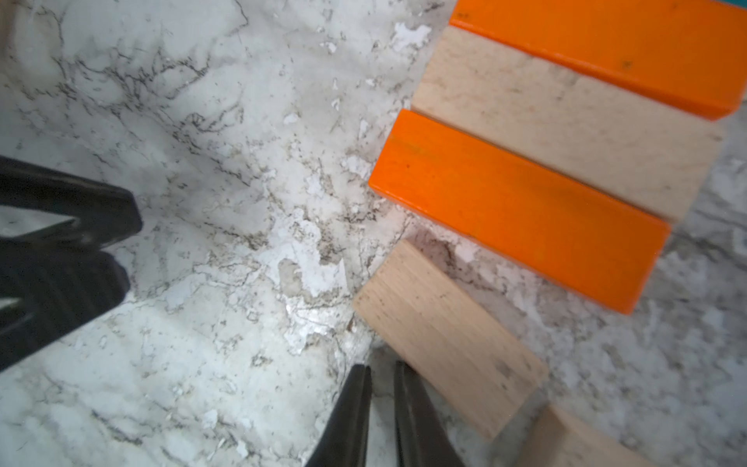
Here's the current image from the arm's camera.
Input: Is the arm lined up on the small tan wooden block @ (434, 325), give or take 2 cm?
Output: nope
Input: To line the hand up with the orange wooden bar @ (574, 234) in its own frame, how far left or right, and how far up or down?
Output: right 6.1 cm / up 5.2 cm
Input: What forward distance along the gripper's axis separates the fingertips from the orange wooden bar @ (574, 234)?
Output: roughly 0.9 cm
